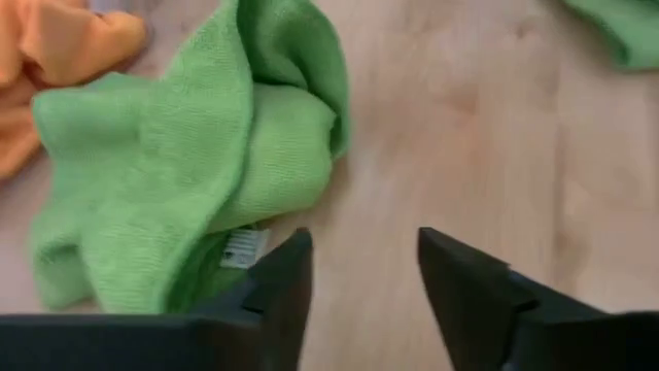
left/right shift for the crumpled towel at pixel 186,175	Left: 7.4cm.
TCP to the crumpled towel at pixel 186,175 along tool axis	4.3cm.
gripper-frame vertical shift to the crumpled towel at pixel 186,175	Up: 1.1cm.
